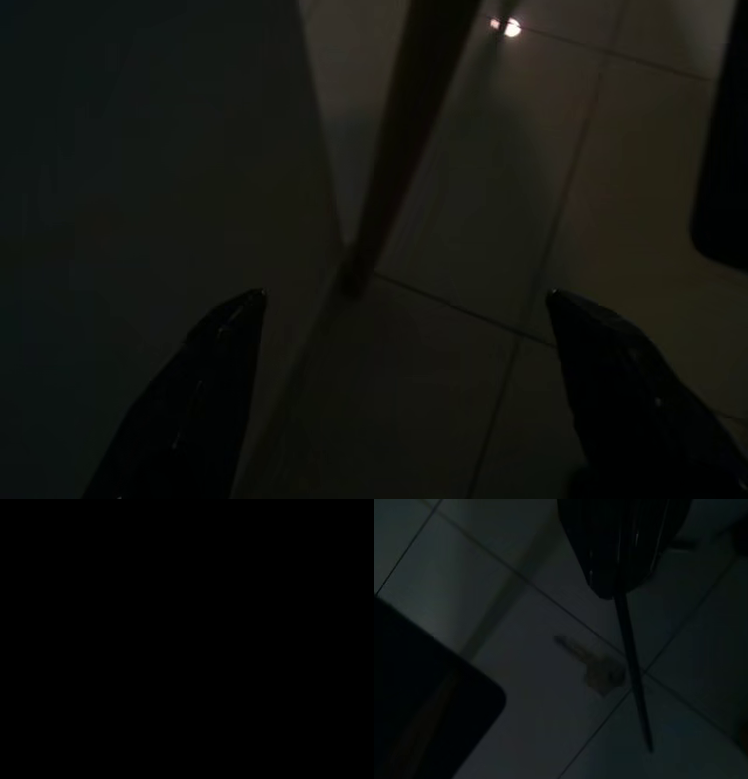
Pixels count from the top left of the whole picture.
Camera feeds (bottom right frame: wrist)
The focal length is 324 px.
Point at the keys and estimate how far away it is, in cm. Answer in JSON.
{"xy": [598, 671], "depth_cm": 73.7}
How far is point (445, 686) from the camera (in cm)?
74.3
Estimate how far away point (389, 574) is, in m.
0.77
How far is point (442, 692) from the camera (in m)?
0.73
